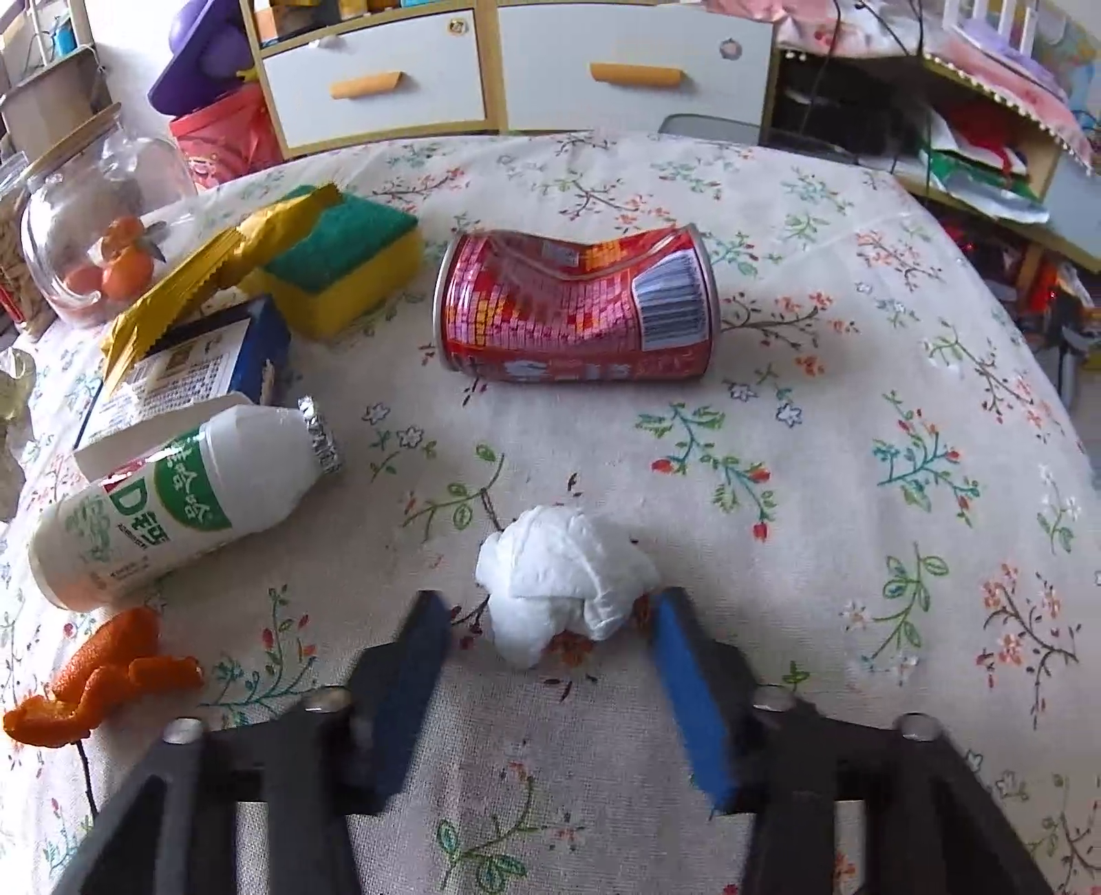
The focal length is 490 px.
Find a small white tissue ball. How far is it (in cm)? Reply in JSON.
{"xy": [565, 586], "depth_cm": 9.9}
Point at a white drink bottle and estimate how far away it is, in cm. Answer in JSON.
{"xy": [173, 496], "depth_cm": 10.1}
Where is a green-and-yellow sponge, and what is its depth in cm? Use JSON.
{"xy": [345, 262], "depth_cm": 16.1}
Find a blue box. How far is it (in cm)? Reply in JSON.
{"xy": [200, 359], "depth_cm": 13.6}
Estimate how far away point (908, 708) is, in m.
0.089
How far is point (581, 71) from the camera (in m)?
0.522
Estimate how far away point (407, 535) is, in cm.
12.9
